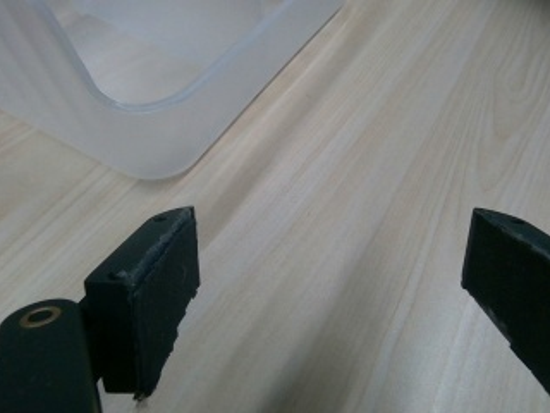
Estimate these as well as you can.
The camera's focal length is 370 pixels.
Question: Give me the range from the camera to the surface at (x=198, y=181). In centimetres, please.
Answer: I'd estimate 17.2 cm.

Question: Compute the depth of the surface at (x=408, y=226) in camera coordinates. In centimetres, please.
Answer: The depth is 16.6 cm.

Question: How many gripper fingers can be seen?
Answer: There are two gripper fingers in view.

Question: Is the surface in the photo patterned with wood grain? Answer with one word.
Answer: Yes

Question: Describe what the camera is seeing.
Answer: The camera looks down at a pale surface with a wood-grain pattern. Part of a frosted, translucent plastic container is at the upper left. Dark gripper fingers show at the left and right, with nothing held between them.

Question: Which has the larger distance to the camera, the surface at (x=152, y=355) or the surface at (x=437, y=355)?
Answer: the surface at (x=437, y=355)

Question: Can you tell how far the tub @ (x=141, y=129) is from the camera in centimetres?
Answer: Maybe 12.9 cm.

